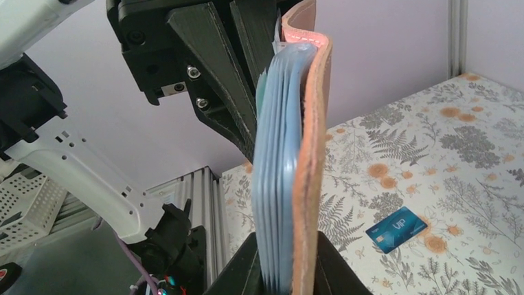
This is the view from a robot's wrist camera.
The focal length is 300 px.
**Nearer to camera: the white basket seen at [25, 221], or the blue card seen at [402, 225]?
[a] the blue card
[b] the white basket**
a

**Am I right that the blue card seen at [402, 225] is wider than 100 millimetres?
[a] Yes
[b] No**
b

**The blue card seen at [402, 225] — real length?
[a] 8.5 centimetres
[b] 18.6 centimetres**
a

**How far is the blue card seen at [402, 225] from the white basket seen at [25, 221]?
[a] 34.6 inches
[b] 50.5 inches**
a

